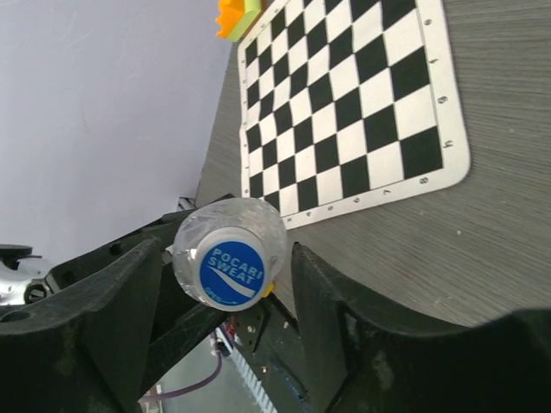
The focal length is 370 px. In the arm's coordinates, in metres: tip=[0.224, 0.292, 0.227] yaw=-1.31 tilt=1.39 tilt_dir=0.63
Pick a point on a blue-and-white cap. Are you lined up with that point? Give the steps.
Blue-and-white cap: pixel (233, 274)
Going straight down, the gripper lands at: (513, 275)
Gap right in the picture ≈ 0.011 m, ignoring height (the point only appears left of the landing spot because of the viewpoint)
Gap up in the picture ≈ -0.010 m
Picture right, in the arm's axes = (cos(yaw), sin(yaw)) = (cos(-1.31), sin(-1.31)) = (0.258, -0.966)
Picture up, in the arm's axes = (-sin(yaw), cos(yaw)) = (0.966, 0.258)
Move = gap right * picture right + gap up * picture up = 0.011 * (0.258, -0.966) + (-0.010) * (0.966, 0.258) = (-0.007, -0.013) m
Goal = tip + move = (0.224, 0.292) + (-0.007, -0.013) = (0.217, 0.279) m
Distance to move = sqrt((-0.007)^2 + (-0.013)^2) = 0.015 m
Lined up (within 0.02 m)? 0.015 < 0.02, so yes
